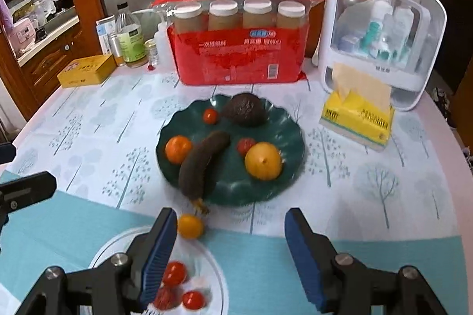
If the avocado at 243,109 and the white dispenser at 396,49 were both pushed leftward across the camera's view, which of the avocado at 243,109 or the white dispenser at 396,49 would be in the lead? The avocado
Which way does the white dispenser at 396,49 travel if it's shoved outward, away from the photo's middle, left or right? Right
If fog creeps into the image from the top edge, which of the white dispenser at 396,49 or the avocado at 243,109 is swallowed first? The white dispenser
